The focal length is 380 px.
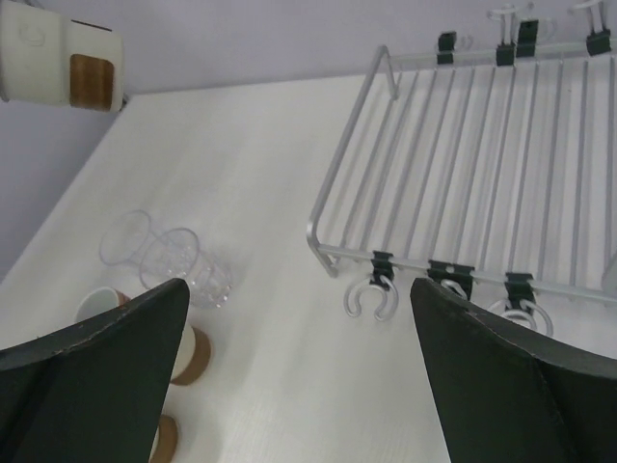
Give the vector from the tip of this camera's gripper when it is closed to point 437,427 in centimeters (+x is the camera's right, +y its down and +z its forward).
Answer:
(11.8, 15.1, 18.3)

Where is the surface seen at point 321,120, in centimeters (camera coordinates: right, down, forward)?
(2.1, -18.1, 59.7)

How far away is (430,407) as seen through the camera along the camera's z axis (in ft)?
1.12

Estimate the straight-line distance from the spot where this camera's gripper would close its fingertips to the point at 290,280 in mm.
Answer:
320

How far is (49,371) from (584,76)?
0.59 metres

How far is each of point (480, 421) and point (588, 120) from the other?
18.76 inches

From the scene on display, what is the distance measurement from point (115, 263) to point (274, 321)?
29.7 centimetres

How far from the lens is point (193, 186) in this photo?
631 mm

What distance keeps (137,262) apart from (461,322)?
56.8cm

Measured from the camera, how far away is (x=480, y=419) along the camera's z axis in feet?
0.29

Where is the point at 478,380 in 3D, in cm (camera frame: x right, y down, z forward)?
(4.1, 3.5, 9.0)

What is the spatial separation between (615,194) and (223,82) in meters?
0.67

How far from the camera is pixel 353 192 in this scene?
501 mm

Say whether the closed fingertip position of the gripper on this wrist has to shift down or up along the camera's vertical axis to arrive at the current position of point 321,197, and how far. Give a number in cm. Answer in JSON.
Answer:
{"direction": "up", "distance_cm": 5.9}

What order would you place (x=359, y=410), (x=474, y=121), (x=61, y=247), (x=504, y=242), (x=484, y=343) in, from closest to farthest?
1. (x=484, y=343)
2. (x=359, y=410)
3. (x=504, y=242)
4. (x=474, y=121)
5. (x=61, y=247)

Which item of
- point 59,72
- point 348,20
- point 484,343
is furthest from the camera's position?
point 348,20

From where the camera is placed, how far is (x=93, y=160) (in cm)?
80.6

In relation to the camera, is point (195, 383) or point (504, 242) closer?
point (504, 242)

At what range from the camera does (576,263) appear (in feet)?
1.18

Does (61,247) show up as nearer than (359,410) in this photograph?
No

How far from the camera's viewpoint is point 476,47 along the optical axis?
520 millimetres

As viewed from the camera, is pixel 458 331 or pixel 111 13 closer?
pixel 458 331

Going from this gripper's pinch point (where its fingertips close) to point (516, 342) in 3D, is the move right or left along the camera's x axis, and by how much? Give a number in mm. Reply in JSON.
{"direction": "right", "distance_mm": 50}

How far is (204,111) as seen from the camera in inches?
28.99

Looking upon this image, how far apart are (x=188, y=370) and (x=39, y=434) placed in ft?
1.25

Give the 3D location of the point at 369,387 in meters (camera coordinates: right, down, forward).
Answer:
(0.060, 0.150, 0.370)

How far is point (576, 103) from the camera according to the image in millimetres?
446
